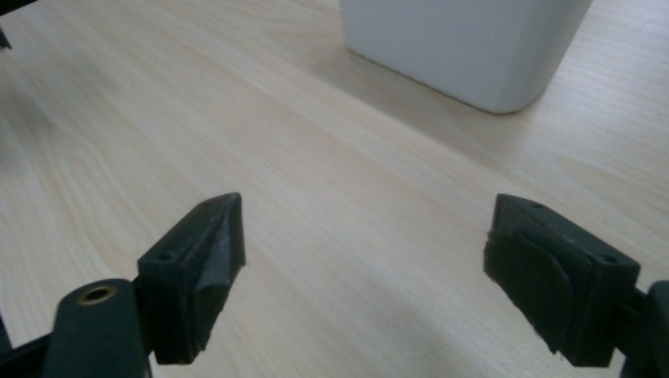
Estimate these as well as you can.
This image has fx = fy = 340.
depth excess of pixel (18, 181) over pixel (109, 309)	16.4 cm
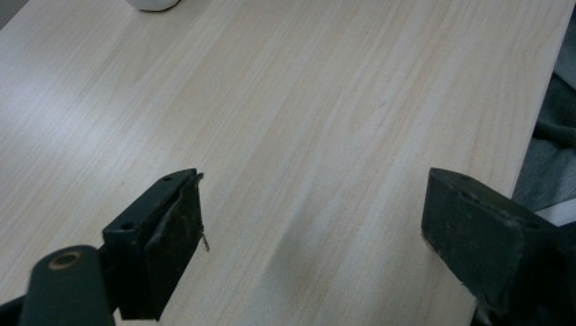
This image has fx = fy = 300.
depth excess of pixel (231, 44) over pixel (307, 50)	2.8 cm
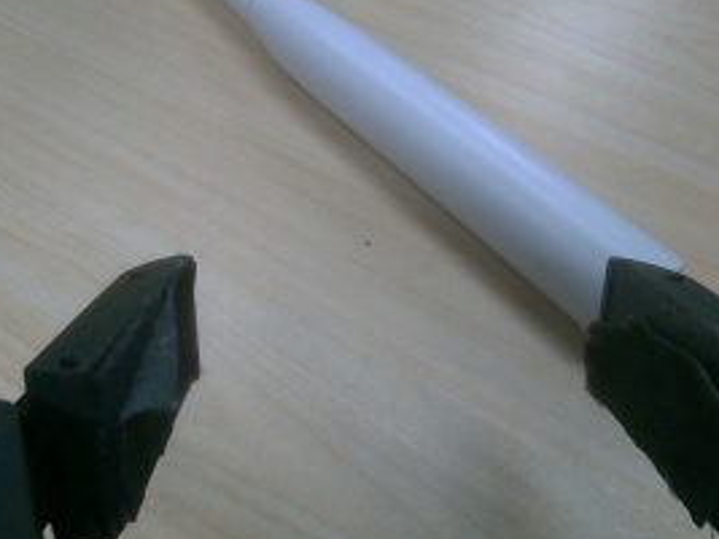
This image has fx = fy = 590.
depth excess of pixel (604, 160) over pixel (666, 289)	9.7 cm
